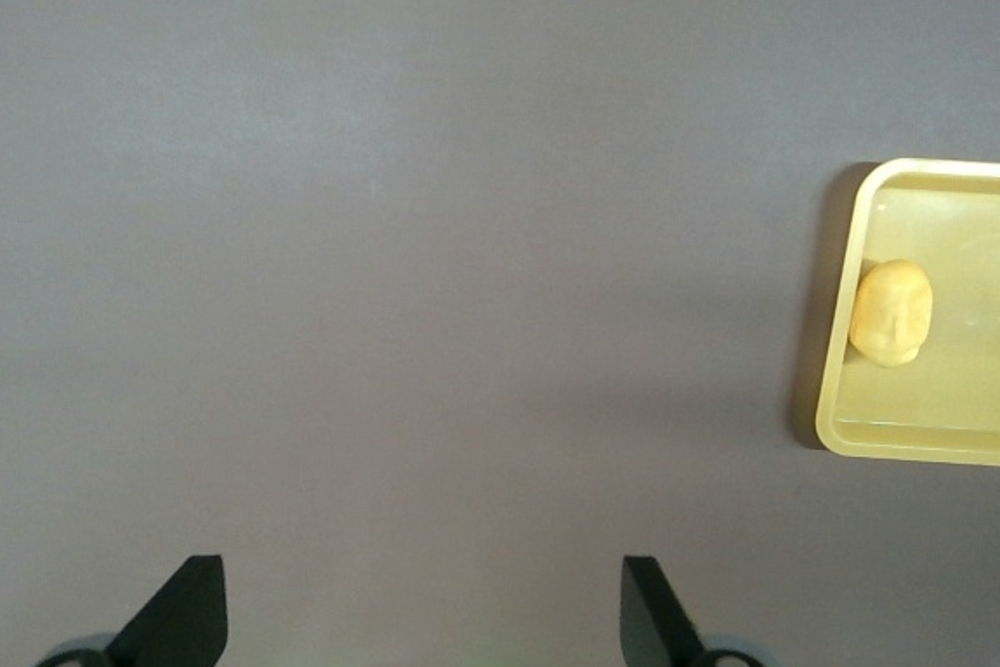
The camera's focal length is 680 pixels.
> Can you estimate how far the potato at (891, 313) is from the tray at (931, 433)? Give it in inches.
5.7 inches
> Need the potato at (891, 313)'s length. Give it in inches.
3.6 inches
